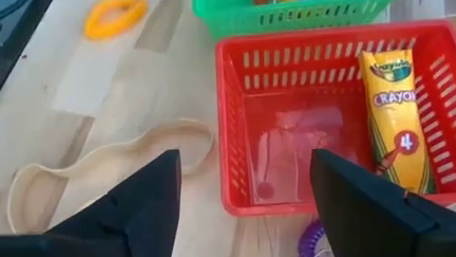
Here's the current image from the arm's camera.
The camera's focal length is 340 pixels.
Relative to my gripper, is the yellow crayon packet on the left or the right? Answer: right
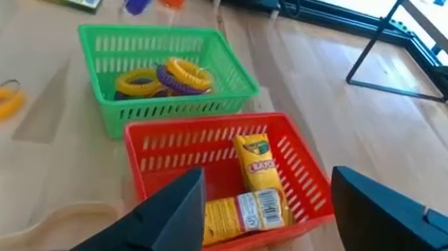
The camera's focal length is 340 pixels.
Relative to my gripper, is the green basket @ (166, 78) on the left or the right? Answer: left
